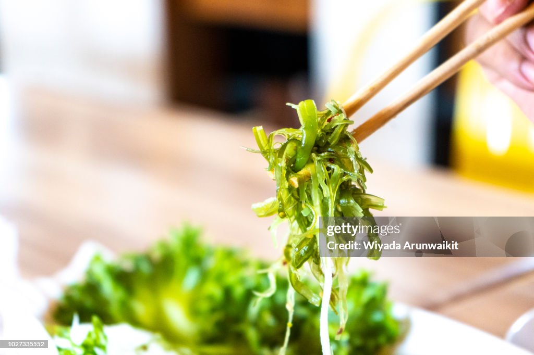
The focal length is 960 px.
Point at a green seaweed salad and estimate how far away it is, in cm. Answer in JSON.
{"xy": [312, 195], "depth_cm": 34.1}
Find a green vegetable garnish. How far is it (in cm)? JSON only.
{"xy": [219, 303], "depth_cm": 43.8}
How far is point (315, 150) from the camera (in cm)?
34.5
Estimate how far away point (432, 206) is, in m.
0.58
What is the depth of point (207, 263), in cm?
47.4
